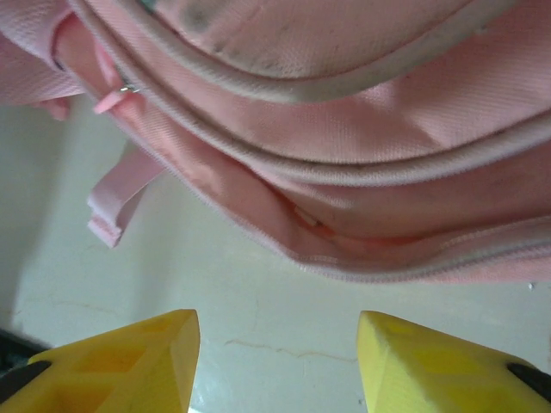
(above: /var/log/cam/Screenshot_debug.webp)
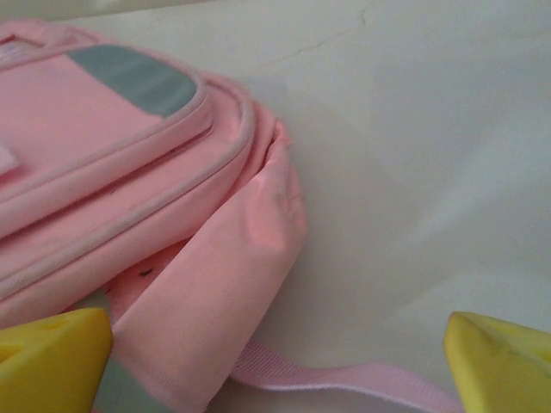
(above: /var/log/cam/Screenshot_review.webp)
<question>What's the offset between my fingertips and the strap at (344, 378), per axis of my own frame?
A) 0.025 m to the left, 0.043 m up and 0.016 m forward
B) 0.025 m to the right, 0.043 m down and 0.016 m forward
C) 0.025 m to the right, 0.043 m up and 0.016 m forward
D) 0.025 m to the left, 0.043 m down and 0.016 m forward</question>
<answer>B)</answer>
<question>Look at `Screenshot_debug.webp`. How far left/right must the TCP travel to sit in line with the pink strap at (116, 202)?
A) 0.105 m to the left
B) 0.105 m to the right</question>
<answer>A)</answer>
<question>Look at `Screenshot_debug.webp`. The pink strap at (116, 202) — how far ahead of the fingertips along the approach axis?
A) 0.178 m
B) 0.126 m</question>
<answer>B)</answer>
